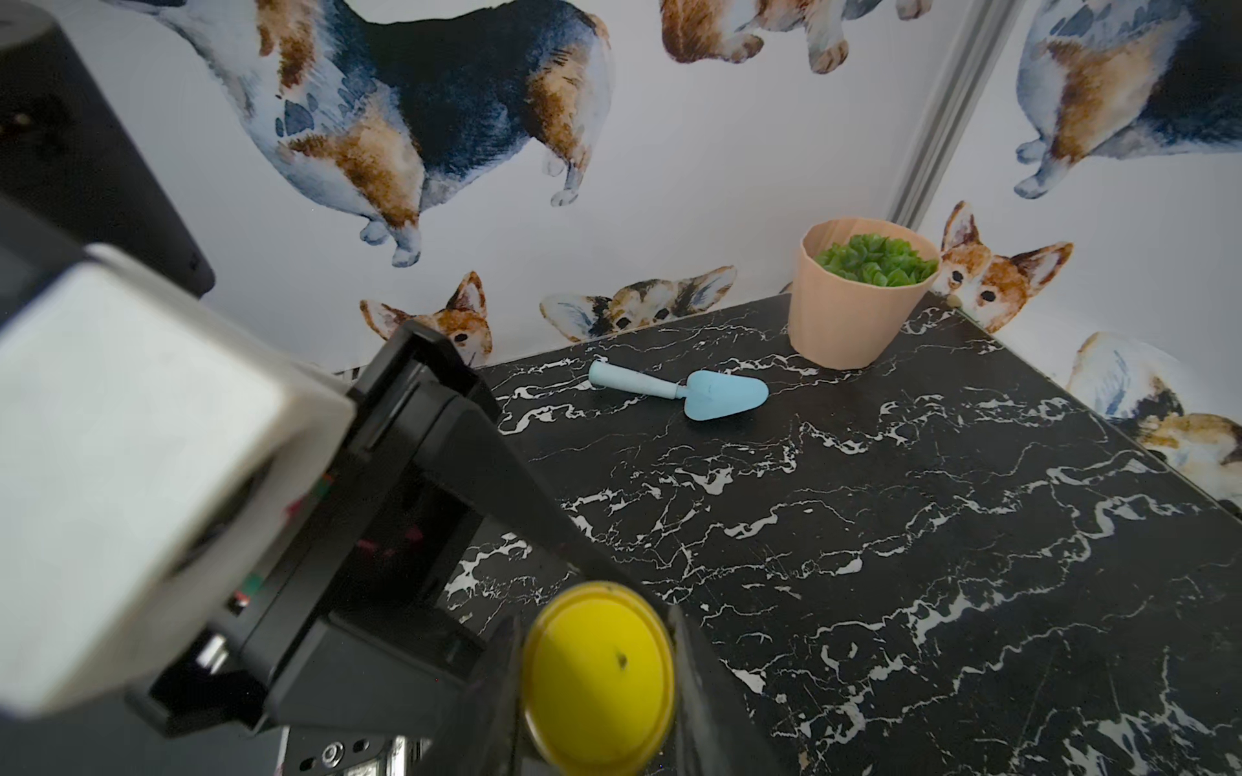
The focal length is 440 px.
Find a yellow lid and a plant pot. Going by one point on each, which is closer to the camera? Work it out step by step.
Yellow lid: at (597, 656), depth ≈ 8.1 cm
Plant pot: at (847, 316), depth ≈ 44.5 cm
Depths: 8.1 < 44.5
Closer to the camera: yellow lid
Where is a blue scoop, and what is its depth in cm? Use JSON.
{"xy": [718, 394], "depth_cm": 47.8}
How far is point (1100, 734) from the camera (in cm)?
28.8
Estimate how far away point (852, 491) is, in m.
0.410
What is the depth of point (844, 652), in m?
0.326
